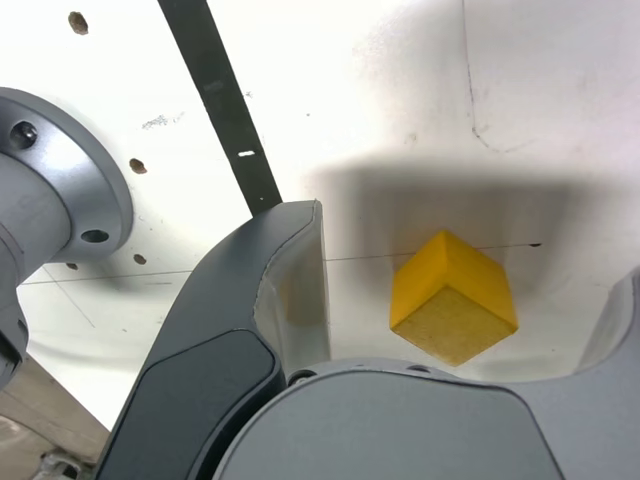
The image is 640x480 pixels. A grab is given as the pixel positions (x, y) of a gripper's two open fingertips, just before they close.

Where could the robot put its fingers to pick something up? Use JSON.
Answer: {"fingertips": [[382, 307], [492, 231]]}

